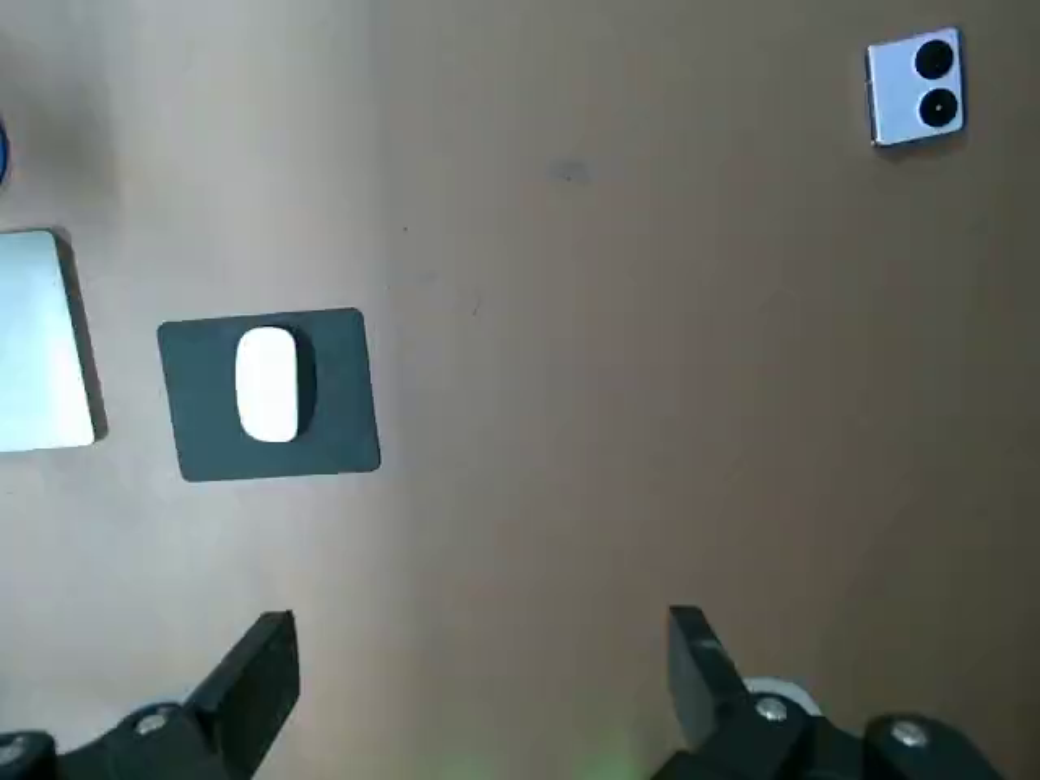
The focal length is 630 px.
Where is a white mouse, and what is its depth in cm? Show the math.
Position in the image: (265, 358)
Edge pixels: (267, 327), (267, 441)
Span in the image = 441 - 327 = 114 px
True span ≈ 11.0 cm
Depth = focal length · true span / span in the image = 630 · 11.0 / 114 = 60.8 cm
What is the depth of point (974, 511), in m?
0.61
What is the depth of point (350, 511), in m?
0.64
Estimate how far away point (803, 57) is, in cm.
55.4
